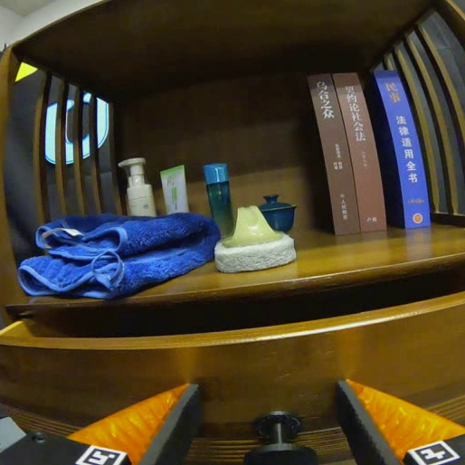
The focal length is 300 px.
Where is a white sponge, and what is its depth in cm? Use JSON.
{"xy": [254, 253], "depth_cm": 25.2}
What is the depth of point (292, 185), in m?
0.53
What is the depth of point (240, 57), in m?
0.39
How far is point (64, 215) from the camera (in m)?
0.33
